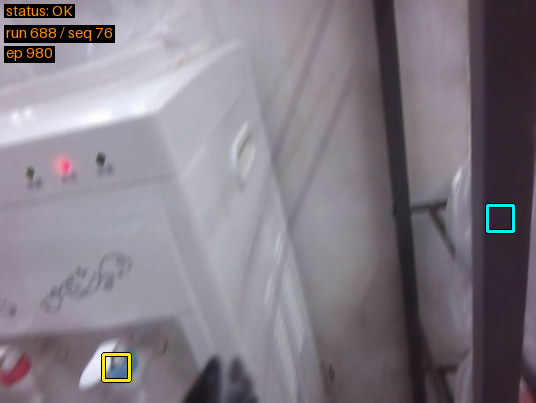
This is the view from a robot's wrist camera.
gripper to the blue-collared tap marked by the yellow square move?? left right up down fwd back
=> Left 9.9 centimeters, down 17.6 centimeters and forward 12.9 centimeters
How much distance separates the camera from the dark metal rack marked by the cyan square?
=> 22.5 centimeters
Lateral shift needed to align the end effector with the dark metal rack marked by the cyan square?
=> Right 14.1 centimeters
